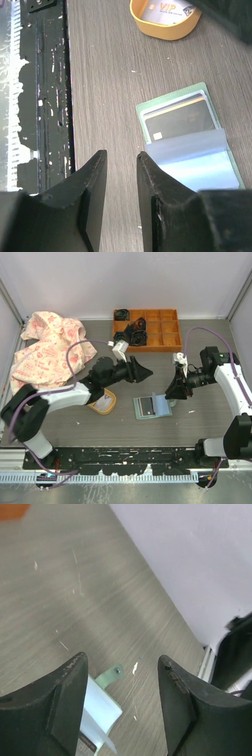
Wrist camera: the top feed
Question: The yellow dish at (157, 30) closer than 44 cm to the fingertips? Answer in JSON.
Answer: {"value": true}

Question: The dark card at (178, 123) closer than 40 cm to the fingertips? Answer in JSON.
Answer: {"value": true}

